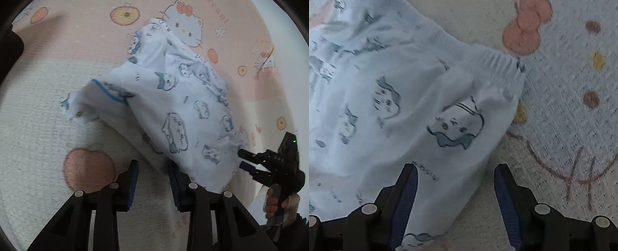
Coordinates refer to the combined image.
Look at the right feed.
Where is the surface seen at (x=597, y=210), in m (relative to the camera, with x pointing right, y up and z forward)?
(0.076, -0.050, 0.095)

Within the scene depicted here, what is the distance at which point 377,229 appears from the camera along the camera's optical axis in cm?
7.0

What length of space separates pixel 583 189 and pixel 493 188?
56 millimetres

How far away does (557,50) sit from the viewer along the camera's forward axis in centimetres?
11.1

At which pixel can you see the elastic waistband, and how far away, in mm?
(491, 65), 128 mm

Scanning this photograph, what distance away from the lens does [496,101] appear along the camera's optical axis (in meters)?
0.12

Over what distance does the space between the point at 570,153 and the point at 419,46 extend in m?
0.13

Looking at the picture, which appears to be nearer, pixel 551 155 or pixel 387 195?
pixel 387 195

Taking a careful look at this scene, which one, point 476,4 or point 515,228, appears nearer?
point 515,228

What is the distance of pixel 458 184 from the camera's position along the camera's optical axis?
12.8 cm

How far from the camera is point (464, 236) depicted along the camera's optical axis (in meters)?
0.14

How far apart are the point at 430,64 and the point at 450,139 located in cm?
5.5

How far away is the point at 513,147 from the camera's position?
12.1 cm

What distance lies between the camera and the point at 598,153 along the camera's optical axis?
0.321ft

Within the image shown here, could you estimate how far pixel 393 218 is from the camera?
0.08 meters

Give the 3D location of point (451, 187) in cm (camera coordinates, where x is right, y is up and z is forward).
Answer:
(-0.8, -3.9, 12.9)

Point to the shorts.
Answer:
(376, 109)

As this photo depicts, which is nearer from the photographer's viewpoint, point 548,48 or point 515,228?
point 515,228

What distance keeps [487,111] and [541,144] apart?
0.04 m
